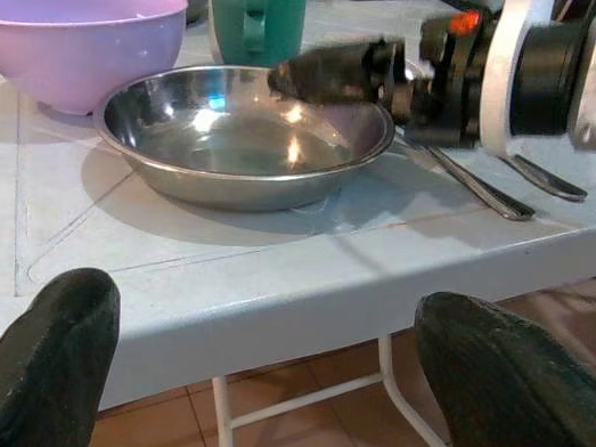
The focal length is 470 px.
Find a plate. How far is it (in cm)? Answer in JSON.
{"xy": [233, 136], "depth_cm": 29.2}
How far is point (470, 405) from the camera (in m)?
0.078
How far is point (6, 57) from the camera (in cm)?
28.6
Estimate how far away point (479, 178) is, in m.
0.268
